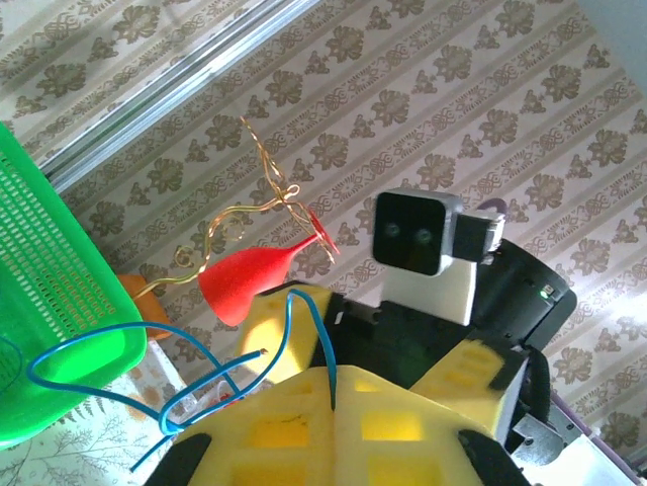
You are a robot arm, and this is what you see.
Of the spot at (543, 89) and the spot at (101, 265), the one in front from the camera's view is the spot at (101, 265).
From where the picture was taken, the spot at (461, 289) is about 20 cm away.
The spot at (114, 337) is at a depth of 45 cm.
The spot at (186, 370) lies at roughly 72 cm from the camera.
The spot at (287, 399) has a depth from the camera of 8 cm.
